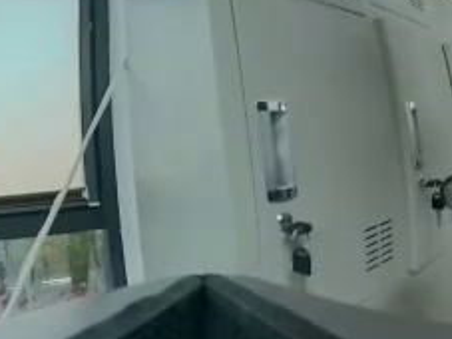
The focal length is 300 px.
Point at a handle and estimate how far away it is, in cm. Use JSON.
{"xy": [273, 118], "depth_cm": 31.6}
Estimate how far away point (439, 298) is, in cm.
43.2
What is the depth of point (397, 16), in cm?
48.0
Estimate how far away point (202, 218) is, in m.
0.326
